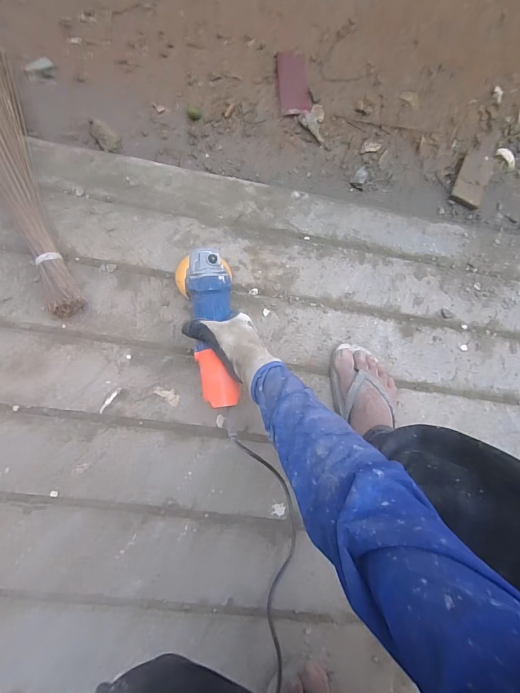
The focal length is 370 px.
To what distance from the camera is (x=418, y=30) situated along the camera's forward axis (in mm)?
749

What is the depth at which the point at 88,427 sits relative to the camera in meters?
0.565

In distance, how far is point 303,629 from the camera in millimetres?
551

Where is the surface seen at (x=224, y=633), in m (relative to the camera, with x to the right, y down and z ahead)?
(-0.051, 0.418, 0.535)

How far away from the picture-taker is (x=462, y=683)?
0.190 m

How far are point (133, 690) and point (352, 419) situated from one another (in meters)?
0.412

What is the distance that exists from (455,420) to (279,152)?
0.610 m

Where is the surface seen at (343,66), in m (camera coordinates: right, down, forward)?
(0.167, -0.562, 0.736)

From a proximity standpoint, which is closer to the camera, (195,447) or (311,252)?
(195,447)

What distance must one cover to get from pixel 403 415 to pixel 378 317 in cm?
18.4

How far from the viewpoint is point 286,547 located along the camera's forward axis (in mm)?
566

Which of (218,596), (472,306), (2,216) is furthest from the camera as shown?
(472,306)

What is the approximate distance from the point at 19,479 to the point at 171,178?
0.556 metres

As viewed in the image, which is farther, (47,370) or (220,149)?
(220,149)

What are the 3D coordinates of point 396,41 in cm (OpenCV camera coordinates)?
(27.7, -62.1, 74.7)

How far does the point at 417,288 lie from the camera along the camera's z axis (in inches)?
27.73

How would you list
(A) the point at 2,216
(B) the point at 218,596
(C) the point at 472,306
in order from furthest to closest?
(C) the point at 472,306
(A) the point at 2,216
(B) the point at 218,596

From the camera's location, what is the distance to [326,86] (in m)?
0.736

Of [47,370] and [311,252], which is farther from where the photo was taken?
[311,252]

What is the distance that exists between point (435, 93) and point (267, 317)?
0.606m

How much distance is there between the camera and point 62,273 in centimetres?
57.9

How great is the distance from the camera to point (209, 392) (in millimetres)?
523

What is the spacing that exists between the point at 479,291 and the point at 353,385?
0.357 metres
